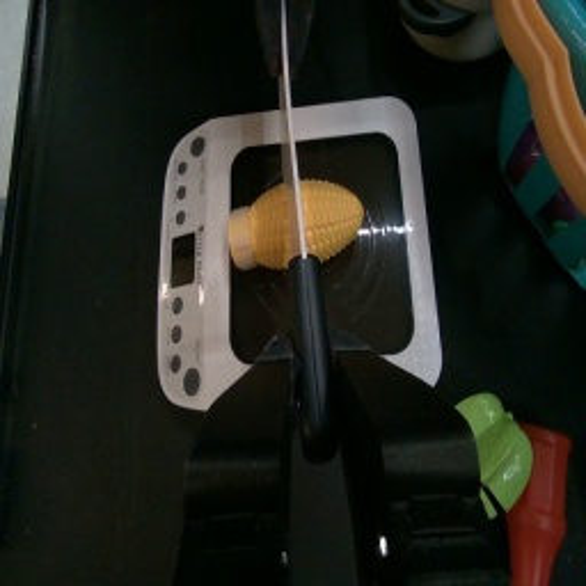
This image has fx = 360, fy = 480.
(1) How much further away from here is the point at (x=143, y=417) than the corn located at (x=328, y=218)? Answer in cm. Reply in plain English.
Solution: That's about 4.0 cm.
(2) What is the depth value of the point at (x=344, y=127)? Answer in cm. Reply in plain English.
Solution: I'd estimate 25.0 cm.
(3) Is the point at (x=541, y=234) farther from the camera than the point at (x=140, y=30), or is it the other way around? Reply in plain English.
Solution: The point at (x=140, y=30) is more distant.
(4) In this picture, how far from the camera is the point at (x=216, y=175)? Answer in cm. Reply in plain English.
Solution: Looks like 25.5 cm.
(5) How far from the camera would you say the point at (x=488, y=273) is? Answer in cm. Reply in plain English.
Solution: About 24.7 cm.
